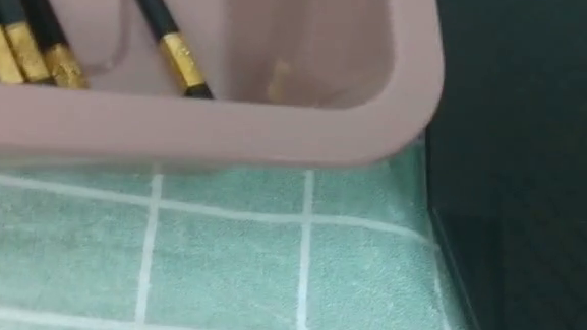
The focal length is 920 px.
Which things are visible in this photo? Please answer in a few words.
A pink tray, black and gold sticks, a checked cloth and a dark surface.
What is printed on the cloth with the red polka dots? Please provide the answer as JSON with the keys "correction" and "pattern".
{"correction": "The cloth does not have red polka dots; it is green.", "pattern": "white crossing lines forming a grid"}
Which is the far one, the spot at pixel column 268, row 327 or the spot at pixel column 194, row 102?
Probably the spot at pixel column 268, row 327.
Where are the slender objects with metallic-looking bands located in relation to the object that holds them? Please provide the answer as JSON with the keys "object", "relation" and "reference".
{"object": "black and gold sticks", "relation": "in", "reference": "pink tray"}
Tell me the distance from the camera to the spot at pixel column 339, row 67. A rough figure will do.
It's about 243 millimeters away.
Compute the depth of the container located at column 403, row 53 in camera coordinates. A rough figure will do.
220 millimeters.
